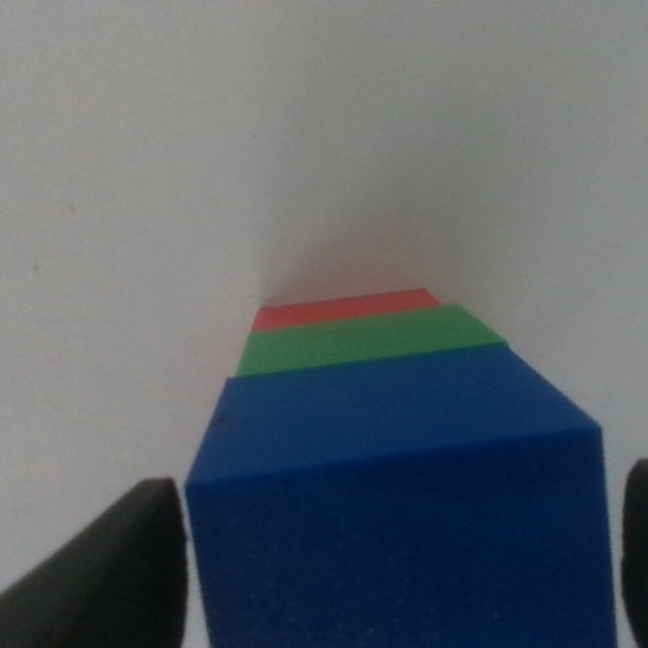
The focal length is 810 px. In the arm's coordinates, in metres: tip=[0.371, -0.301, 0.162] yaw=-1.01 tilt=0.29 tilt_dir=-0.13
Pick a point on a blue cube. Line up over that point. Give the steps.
Blue cube: pixel (398, 504)
Where the gripper would land: (405, 517)
Error right in the picture: about -0.001 m
Error up in the picture: about 0.002 m
Picture right, in the arm's axes = (cos(yaw), sin(yaw)) = (cos(-1.01), sin(-1.01)) = (0.532, -0.847)
Picture up, in the arm's axes = (-sin(yaw), cos(yaw)) = (0.847, 0.532)
Move = error right * picture right + error up * picture up = -0.001 * (0.532, -0.847) + 0.002 * (0.847, 0.532) = (0.001, 0.002) m
Goal = tip + move = (0.371, -0.301) + (0.001, 0.002) = (0.372, -0.299) m
Distance to move = sqrt(0.001^2 + 0.002^2) = 0.002 m
Lined up already (within 0.02 m)? 0.002 < 0.02, so yes
